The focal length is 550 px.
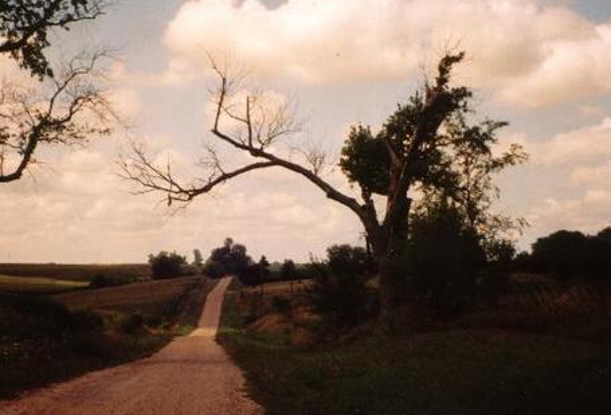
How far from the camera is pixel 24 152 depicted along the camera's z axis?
18.6 meters

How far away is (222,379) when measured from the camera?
15.3 metres

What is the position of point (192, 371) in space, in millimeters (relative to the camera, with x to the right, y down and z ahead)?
(-3655, 5302, 17365)

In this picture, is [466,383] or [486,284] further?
[486,284]

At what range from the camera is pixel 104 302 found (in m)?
63.8

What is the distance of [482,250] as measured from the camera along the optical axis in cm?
2521

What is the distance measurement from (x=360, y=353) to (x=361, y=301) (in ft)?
32.9

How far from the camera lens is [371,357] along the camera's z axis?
15.9 meters

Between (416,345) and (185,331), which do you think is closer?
(416,345)

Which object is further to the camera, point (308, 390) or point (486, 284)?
point (486, 284)

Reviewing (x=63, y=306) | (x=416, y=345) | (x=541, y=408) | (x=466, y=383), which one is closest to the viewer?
(x=541, y=408)

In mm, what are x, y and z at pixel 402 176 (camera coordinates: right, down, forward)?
(3694, -1180, 21404)

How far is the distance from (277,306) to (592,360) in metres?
45.6

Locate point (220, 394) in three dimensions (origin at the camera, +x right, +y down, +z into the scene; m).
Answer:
(-1.98, 4.36, 12.56)

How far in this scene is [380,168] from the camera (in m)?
38.8

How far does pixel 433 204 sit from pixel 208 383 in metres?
29.9

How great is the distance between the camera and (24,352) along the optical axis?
659 inches

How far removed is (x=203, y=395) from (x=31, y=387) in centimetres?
438

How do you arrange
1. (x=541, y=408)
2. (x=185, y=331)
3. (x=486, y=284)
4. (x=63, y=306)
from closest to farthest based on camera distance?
1. (x=541, y=408)
2. (x=486, y=284)
3. (x=63, y=306)
4. (x=185, y=331)

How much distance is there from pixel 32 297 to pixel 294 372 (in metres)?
20.1

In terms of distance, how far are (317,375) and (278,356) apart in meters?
7.48

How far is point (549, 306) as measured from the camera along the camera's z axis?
18.1 m

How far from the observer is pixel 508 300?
21.1m
